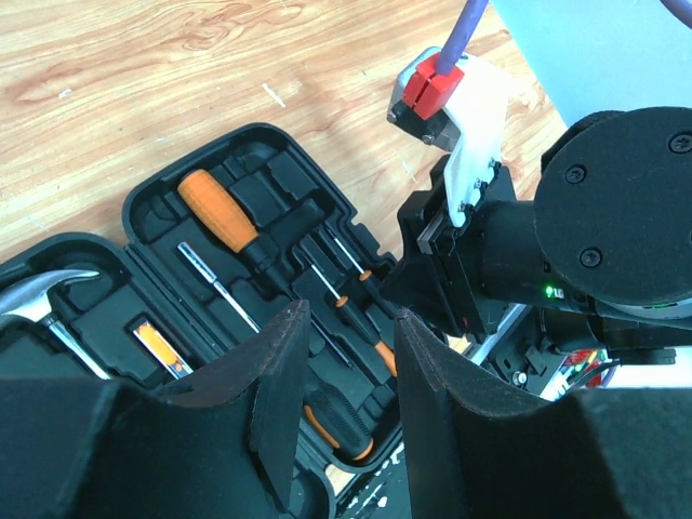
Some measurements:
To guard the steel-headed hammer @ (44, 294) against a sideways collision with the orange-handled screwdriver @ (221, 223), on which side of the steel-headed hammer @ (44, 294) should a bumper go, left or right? right
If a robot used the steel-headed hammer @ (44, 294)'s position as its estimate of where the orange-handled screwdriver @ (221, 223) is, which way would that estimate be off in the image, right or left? left
